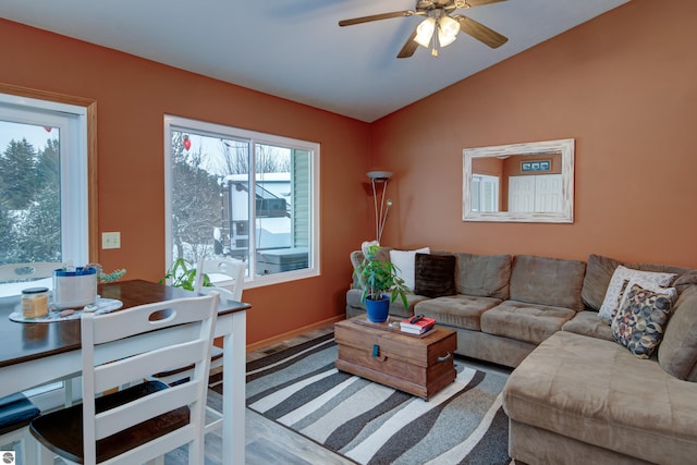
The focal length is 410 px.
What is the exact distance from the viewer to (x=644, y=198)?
346 centimetres

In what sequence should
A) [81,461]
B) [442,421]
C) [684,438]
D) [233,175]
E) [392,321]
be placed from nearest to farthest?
[81,461], [684,438], [442,421], [392,321], [233,175]

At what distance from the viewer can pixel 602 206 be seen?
12.0 feet

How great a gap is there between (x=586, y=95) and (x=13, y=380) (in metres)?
4.30

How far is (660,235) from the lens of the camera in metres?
3.38

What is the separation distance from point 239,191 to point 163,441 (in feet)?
8.65

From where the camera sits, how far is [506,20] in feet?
11.0

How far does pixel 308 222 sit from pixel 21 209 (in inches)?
99.8

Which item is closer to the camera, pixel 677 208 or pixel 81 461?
pixel 81 461

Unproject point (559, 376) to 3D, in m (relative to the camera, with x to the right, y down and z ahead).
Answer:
(1.07, 0.73, 2.10)

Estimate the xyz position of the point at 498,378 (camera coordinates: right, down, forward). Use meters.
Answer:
(1.16, 1.13, 3.19)

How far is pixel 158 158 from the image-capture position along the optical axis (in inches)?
123

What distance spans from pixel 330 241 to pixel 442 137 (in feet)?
5.59

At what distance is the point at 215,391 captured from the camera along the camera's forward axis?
2.94 m

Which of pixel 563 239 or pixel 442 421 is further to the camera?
pixel 563 239

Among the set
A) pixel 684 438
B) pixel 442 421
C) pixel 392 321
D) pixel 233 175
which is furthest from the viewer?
pixel 233 175

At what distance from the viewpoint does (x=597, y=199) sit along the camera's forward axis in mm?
3684

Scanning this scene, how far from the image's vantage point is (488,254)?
14.1 feet

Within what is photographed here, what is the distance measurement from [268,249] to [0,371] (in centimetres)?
293

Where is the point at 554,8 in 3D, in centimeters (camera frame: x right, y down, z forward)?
(166, -180, 331)

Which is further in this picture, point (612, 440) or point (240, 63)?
point (240, 63)

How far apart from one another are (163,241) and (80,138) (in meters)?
0.89

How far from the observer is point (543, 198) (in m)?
3.94
